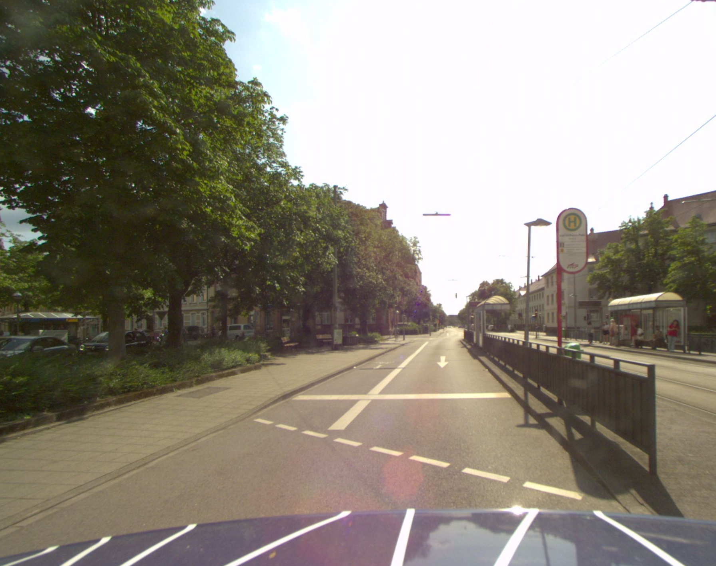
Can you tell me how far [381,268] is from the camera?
3351 cm

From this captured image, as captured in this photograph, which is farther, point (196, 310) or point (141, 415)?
point (196, 310)

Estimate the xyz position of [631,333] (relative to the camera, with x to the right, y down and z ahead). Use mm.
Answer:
(16325, 2886, 19292)

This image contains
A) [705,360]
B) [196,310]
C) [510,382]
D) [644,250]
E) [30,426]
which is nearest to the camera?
[30,426]

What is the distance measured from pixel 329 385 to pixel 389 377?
2024 millimetres

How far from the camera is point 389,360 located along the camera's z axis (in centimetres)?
1766

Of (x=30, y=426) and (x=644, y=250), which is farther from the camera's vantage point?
(x=644, y=250)

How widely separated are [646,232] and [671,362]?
4132 cm

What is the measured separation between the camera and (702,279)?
92.8 ft

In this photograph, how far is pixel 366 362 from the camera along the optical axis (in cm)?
1639

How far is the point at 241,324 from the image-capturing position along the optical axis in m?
51.0

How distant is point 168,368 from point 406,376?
675cm

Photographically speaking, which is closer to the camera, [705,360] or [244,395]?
[244,395]

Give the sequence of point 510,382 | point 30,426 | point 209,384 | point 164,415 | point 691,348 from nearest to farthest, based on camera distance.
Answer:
point 30,426 < point 164,415 < point 510,382 < point 209,384 < point 691,348

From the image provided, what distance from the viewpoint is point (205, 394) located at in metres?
9.22

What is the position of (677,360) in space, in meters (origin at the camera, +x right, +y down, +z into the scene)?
(13.05, 3.08, 12.81)

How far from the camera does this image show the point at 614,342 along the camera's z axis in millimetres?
20326

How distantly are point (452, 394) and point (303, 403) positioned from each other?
11.4ft

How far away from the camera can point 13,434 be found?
19.1 feet

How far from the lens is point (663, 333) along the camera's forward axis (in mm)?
16761

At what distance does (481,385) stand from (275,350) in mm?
13329

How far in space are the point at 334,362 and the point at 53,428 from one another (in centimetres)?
1072

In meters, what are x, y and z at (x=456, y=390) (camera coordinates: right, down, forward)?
(2.51, 2.71, 8.73)
